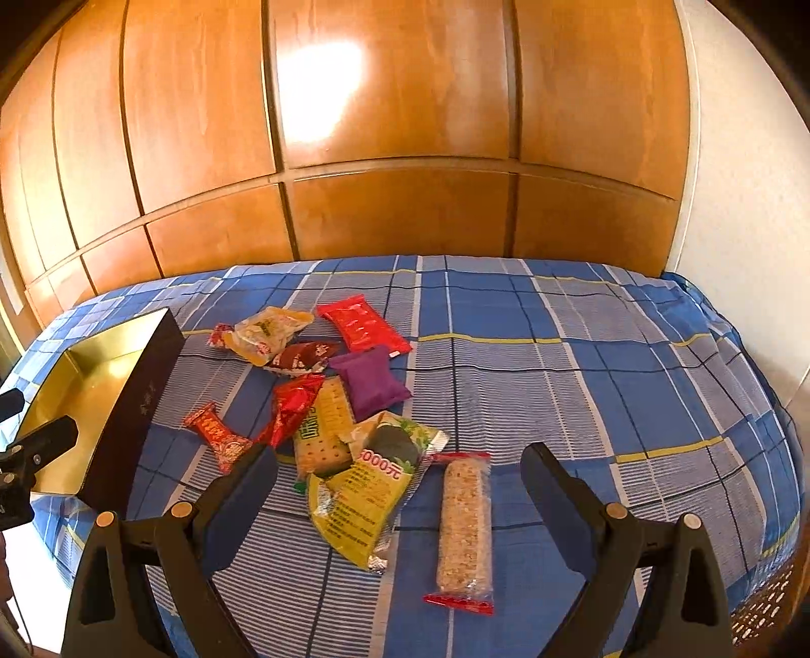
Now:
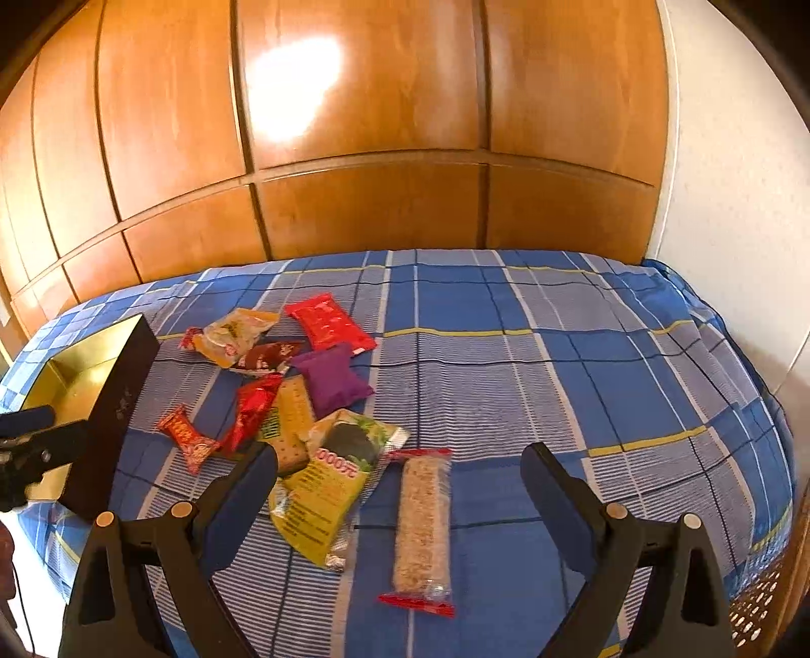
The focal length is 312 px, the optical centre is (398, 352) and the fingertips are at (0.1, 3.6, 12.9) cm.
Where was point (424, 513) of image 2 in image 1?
[469, 514]
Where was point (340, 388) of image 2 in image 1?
[379, 391]
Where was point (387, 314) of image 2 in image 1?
[420, 318]
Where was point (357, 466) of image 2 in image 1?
[401, 468]
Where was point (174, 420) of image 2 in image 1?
[203, 417]
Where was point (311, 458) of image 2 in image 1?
[354, 460]
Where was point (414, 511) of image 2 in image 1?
[459, 512]
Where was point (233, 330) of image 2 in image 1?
[266, 328]
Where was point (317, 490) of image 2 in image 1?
[362, 491]
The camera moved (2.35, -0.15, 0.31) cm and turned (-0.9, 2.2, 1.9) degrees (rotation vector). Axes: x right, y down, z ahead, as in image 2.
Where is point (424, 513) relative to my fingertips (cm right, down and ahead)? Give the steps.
In image 1: (469, 514)
Lens distortion: too large to triangulate
Depth by eye: about 16.5 cm
Right of the camera: about 1.6 cm
Down from the camera: about 9.4 cm
From the fingertips = (right, down, depth) - fingertips = (1.6, 9.4, 16.5) - (0.1, 3.6, 12.9) = (1.5, 5.8, 3.6) cm
Between the fingers? no
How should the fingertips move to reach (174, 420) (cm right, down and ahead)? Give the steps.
In image 1: (203, 417)
Lens distortion: too large to triangulate
Depth by eye: about 22.3 cm
Right of the camera: about -20.2 cm
Down from the camera: about 6.1 cm
From the fingertips = (right, down, depth) - fingertips = (-20.2, 6.1, 22.3) - (0.1, 3.6, 12.9) = (-20.3, 2.5, 9.4) cm
Between the fingers? no
